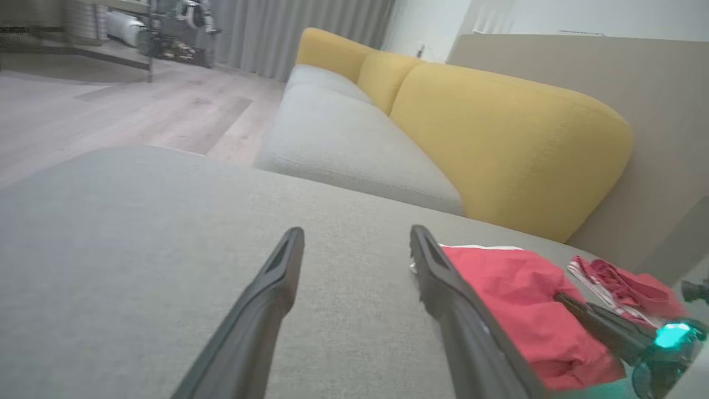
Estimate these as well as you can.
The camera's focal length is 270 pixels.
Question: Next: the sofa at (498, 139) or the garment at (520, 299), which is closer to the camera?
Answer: the garment

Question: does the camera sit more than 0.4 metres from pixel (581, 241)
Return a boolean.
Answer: true

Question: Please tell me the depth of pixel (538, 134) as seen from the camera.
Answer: approximately 0.635 metres

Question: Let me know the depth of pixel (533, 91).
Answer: approximately 0.704 metres

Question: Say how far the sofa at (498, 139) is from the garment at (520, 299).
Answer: approximately 0.597 metres

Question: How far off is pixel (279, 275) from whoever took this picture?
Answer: approximately 0.078 metres

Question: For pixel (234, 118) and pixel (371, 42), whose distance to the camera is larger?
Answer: pixel (371, 42)

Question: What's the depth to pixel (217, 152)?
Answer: approximately 1.232 metres

